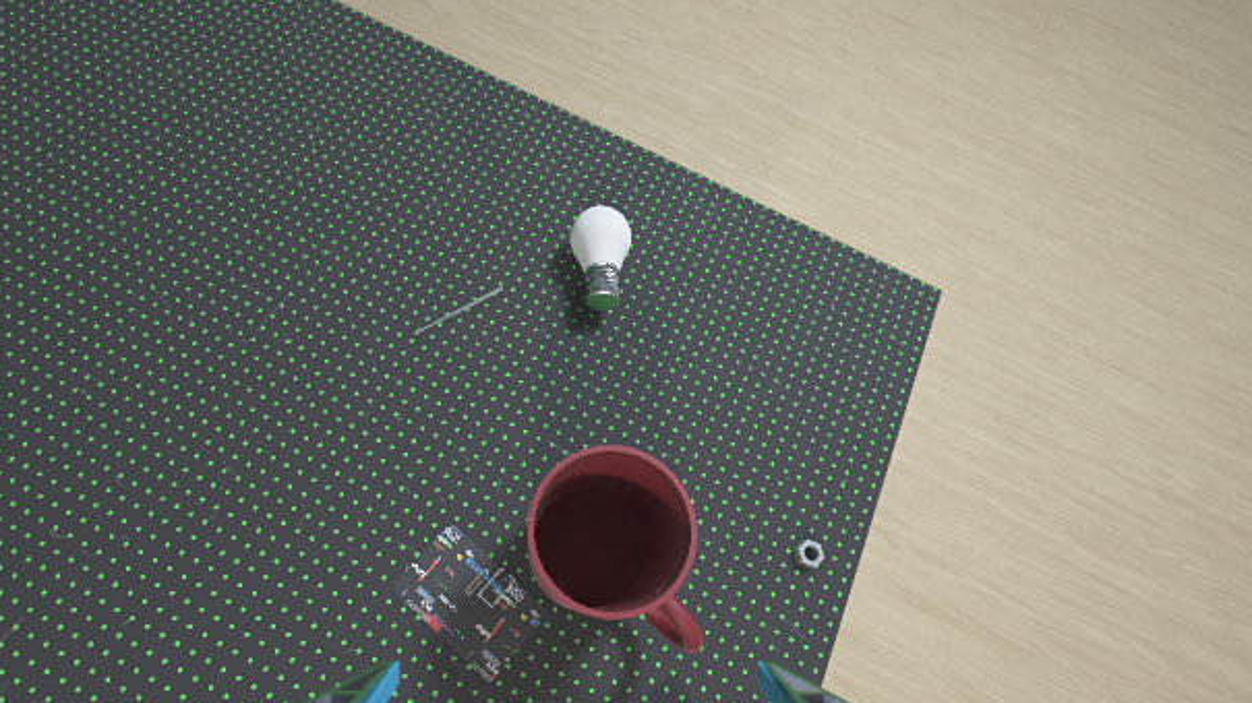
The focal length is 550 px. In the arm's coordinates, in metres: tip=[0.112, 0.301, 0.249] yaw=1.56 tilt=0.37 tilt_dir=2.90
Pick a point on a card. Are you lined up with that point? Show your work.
Card: pixel (470, 600)
Going straight down, the gripper lands at: (550, 628)
Gap right in the image ~ -0.051 m
Gap up in the image ~ 0.017 m
Image right, in the arm's axes = (cos(yaw), sin(yaw)) = (cos(1.56), sin(1.56)) = (0.011, 1.000)
Image up, in the arm's axes = (-sin(yaw), cos(yaw)) = (-1.000, 0.011)
Move = gap right * image right + gap up * image up = -0.051 * (0.011, 1.000) + 0.017 * (-1.000, 0.011) = (-0.018, -0.051) m
Target = tip + move = (0.112, 0.301) + (-0.018, -0.051) = (0.094, 0.250) m
Length of the move = sqrt((-0.018)**2 + (-0.051)**2) = 0.054 m
Lined up (within 0.02 m)? 0.054 >= 0.02, so no
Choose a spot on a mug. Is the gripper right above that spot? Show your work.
Mug: pixel (615, 540)
Going straight down, the gripper lands at: (550, 628)
Gap right in the image ~ 0.042 m
Gap up in the image ~ 0.055 m
Image right, in the arm's axes = (cos(yaw), sin(yaw)) = (cos(1.56), sin(1.56)) = (0.011, 1.000)
Image up, in the arm's axes = (-sin(yaw), cos(yaw)) = (-1.000, 0.011)
Move = gap right * image right + gap up * image up = 0.042 * (0.011, 1.000) + 0.055 * (-1.000, 0.011) = (-0.055, 0.043) m
Target = tip + move = (0.112, 0.301) + (-0.055, 0.043) = (0.057, 0.344) m
Length of the move = sqrt((-0.055)**2 + 0.043**2) = 0.070 m
Lined up (within 0.02 m)? 0.070 >= 0.02, so no
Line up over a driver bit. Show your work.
Driver bit: pixel (458, 311)
Going straight down, the gripper lands at: (550, 628)
Gap right in the image ~ -0.074 m
Gap up in the image ~ 0.222 m
Image right, in the arm's axes = (cos(yaw), sin(yaw)) = (cos(1.56), sin(1.56)) = (0.011, 1.000)
Image up, in the arm's axes = (-sin(yaw), cos(yaw)) = (-1.000, 0.011)
Move = gap right * image right + gap up * image up = -0.074 * (0.011, 1.000) + 0.222 * (-1.000, 0.011) = (-0.223, -0.072) m
Target = tip + move = (0.112, 0.301) + (-0.223, -0.072) = (-0.111, 0.229) m
Length of the move = sqrt((-0.223)**2 + (-0.072)**2) = 0.234 m
Lined up to begin with (within 0.02 m)? 0.234 >= 0.02, so no
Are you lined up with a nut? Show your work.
Nut: pixel (801, 553)
Going straight down, the gripper lands at: (550, 628)
Gap right in the image ~ 0.169 m
Gap up in the image ~ 0.048 m
Image right, in the arm's axes = (cos(yaw), sin(yaw)) = (cos(1.56), sin(1.56)) = (0.011, 1.000)
Image up, in the arm's axes = (-sin(yaw), cos(yaw)) = (-1.000, 0.011)
Move = gap right * image right + gap up * image up = 0.169 * (0.011, 1.000) + 0.048 * (-1.000, 0.011) = (-0.046, 0.170) m
Target = tip + move = (0.112, 0.301) + (-0.046, 0.170) = (0.066, 0.471) m
Length of the move = sqrt((-0.046)**2 + 0.170**2) = 0.176 m
Lined up (within 0.02 m)? 0.176 >= 0.02, so no
